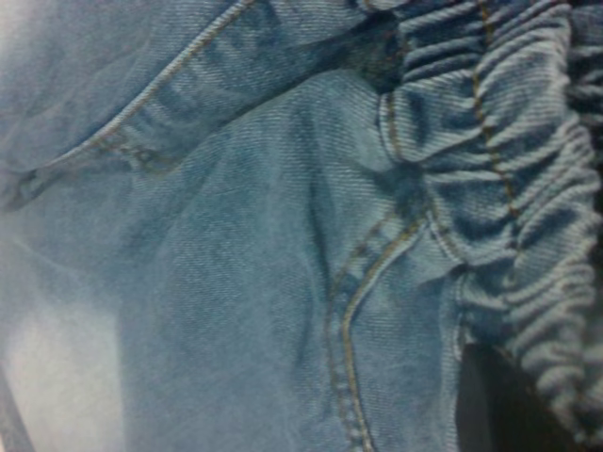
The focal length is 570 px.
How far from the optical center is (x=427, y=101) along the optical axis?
0.420 feet

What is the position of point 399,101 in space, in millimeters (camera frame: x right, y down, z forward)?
(23, -30, 132)

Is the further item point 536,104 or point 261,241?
point 261,241

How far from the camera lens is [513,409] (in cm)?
9.5

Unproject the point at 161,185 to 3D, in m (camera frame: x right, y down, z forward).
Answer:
(-0.049, -0.016, 0.207)

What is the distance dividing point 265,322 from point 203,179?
0.175ft

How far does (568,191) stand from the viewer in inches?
4.47

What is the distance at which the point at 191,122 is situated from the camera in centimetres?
19.1

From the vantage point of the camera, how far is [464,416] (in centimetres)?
11.5

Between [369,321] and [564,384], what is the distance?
59mm

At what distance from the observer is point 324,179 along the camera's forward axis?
16.0 cm

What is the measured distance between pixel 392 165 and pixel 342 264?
0.035 metres

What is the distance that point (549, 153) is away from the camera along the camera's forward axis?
0.115 meters

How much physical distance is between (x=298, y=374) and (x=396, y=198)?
0.073 m

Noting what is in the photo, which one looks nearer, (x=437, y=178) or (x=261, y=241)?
(x=437, y=178)

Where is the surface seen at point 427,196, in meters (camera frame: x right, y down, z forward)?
(0.031, -0.008, 0.136)

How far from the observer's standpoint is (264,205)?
18.2 cm

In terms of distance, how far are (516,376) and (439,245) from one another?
3.9 centimetres

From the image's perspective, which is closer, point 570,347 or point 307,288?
point 570,347

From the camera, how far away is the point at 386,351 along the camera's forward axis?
6.30 inches
